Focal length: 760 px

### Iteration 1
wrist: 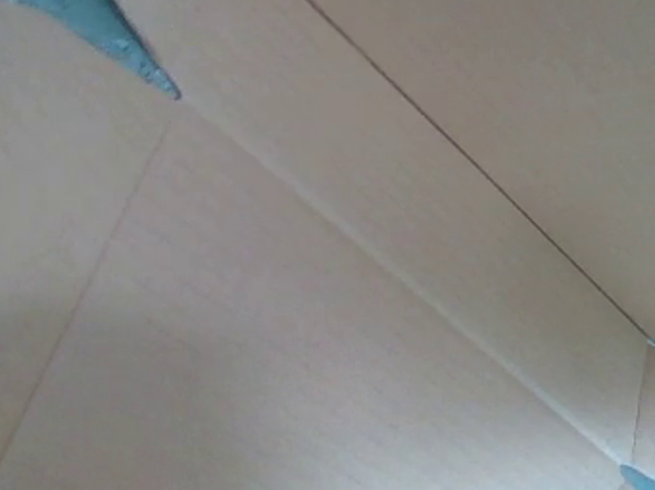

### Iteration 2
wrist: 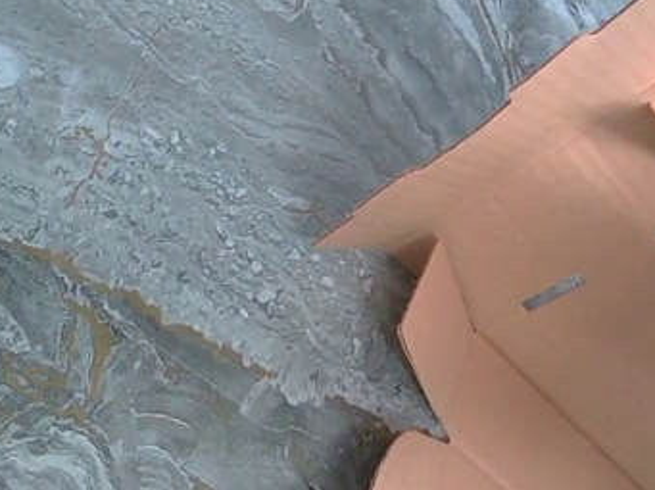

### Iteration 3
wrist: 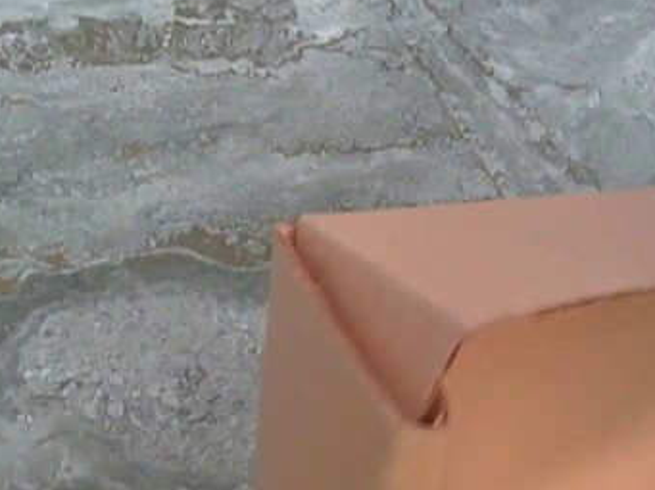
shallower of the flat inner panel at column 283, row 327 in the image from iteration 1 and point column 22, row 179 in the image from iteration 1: point column 22, row 179 in the image from iteration 1
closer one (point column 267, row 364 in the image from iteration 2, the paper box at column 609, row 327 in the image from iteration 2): point column 267, row 364 in the image from iteration 2
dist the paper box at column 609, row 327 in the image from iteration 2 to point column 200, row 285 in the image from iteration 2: 134 millimeters
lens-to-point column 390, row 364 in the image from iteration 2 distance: 219 millimeters
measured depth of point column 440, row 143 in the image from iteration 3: 272 millimeters
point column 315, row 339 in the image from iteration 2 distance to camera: 202 millimeters
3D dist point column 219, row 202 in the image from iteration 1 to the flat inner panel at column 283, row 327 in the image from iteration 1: 23 millimeters
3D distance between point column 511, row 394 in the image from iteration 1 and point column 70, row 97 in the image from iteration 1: 108 millimeters
